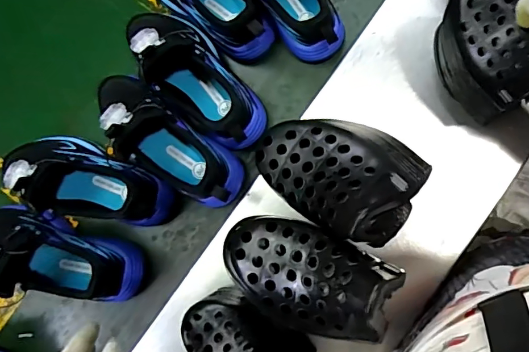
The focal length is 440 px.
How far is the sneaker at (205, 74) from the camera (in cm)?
49.9
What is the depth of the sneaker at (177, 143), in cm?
48.6
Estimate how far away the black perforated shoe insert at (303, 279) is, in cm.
34.1
